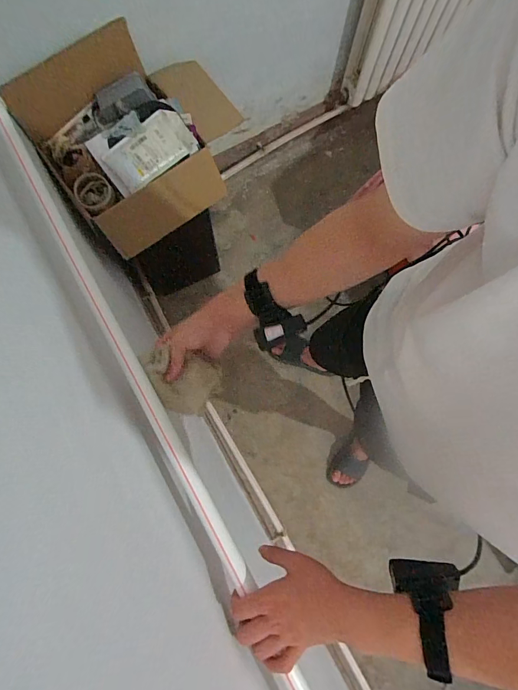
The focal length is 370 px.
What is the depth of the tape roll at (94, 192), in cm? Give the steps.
Edge pixels: (77, 178), (105, 208)
Physical span ~ 10.5 cm
Span in the image = sqrt((105 - 77)**2 + (208 - 178)**2) = 41 px
Depth = focal length * physical span / span in the image = 370 * 10.5 / 41 = 94.8 cm
